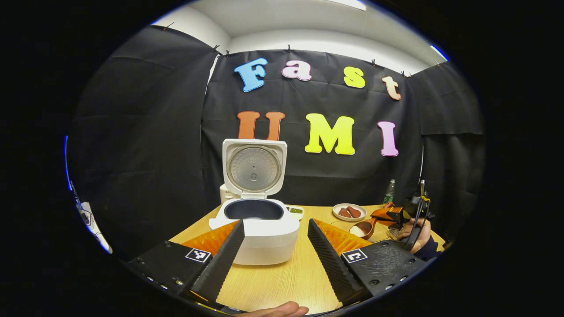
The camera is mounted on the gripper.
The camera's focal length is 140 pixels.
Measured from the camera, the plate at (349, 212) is 0.66 m away.
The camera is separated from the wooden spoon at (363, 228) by 0.43 m.
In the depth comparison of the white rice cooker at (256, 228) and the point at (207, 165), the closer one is the white rice cooker at (256, 228).
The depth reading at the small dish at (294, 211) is 0.68 m.
